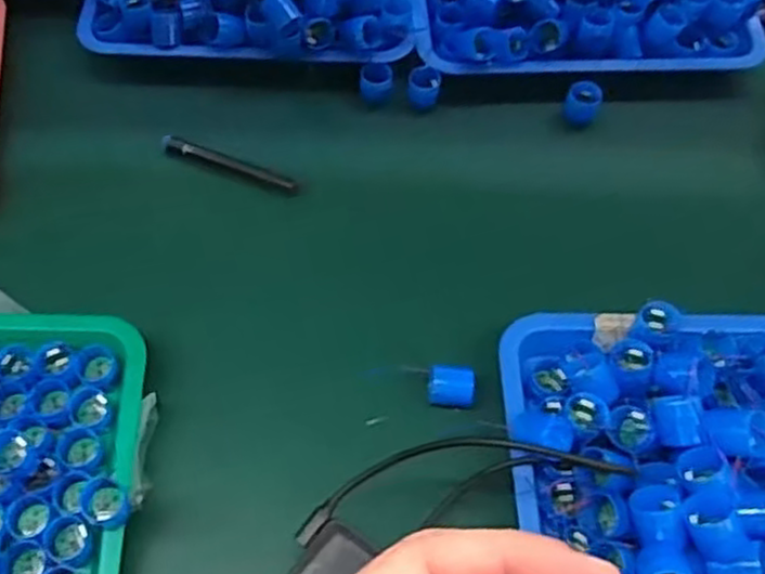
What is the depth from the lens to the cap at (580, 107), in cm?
71.5
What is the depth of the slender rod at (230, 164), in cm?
73.1
